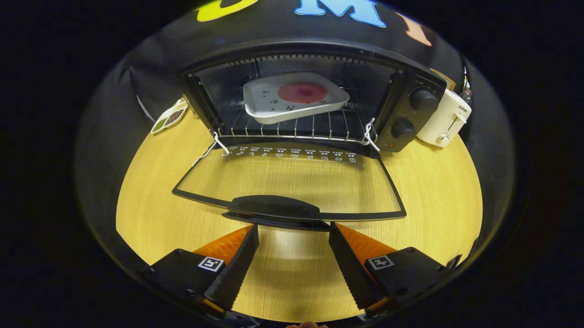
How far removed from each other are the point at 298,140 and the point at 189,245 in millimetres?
250

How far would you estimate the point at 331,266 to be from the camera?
130mm

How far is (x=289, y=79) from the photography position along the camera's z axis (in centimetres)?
23.7

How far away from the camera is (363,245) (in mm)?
92

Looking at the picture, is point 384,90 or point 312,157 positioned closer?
point 384,90

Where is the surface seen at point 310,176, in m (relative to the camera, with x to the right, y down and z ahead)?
(0.020, 0.016, 0.211)

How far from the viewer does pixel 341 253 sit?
97 millimetres

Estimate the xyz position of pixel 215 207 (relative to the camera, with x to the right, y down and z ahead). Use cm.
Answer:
(-11.5, 6.7, 17.9)

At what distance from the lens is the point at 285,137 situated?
0.715 ft

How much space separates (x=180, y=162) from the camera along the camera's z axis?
0.228 meters

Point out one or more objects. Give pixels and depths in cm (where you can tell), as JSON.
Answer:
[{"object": "small packet", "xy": [169, 117]}, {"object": "wooden table", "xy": [433, 196]}, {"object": "toaster oven", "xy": [315, 91], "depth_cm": 21.5}, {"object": "white tray", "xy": [294, 98]}, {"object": "dark handle", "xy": [273, 207]}, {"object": "small white toaster", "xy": [445, 118]}]

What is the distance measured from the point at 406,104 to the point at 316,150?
0.528 feet

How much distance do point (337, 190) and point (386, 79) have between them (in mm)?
182

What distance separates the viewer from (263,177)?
0.688 ft

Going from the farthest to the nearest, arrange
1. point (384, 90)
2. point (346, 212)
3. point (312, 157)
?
point (312, 157) → point (346, 212) → point (384, 90)

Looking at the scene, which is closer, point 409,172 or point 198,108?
point 198,108

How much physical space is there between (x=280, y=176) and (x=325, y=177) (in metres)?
0.065

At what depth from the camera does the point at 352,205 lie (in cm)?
18.2
